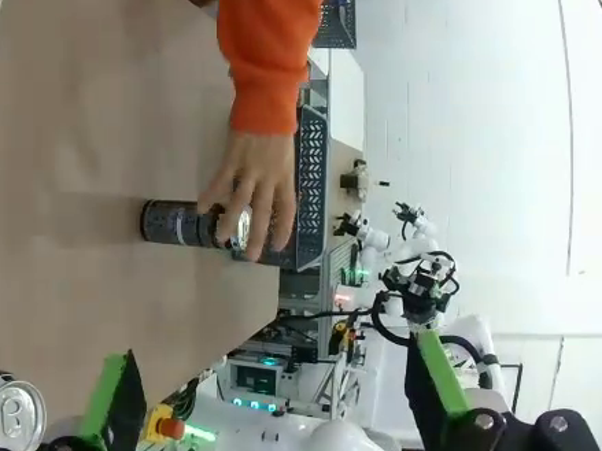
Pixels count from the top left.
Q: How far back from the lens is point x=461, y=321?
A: 44.4 in, roughly.
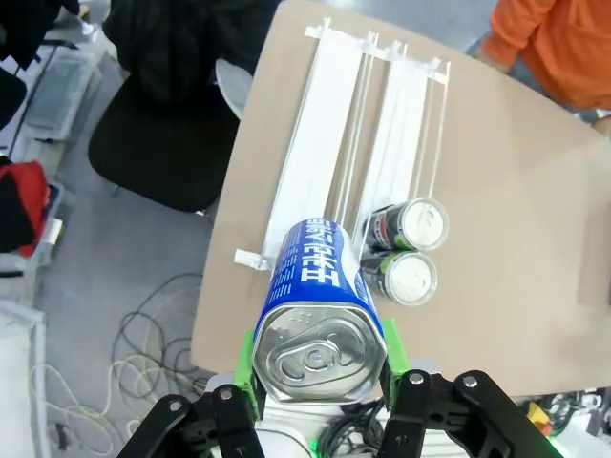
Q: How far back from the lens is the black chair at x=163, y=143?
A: 36.1 in, roughly.
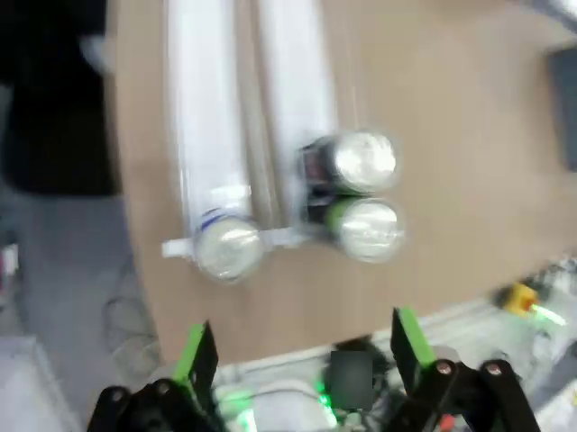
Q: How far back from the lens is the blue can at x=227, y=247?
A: 9.3 in, roughly.
